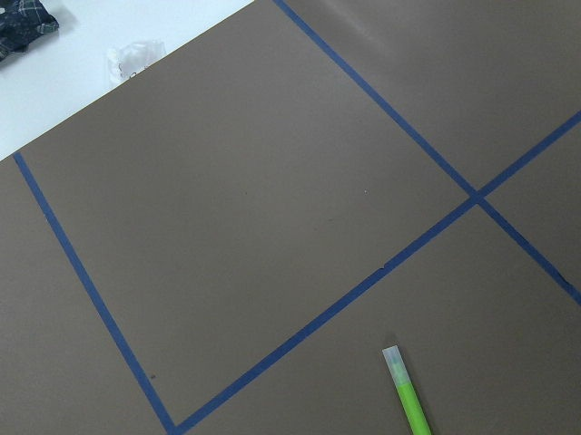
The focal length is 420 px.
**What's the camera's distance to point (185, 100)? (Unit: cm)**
~54.5 cm.

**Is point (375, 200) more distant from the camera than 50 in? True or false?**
False.

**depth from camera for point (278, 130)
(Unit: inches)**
~20.5 in.

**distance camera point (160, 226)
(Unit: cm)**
~49.1 cm.

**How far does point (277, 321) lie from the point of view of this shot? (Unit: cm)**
~44.4 cm.

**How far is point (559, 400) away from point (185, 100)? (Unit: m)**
~0.531 m.

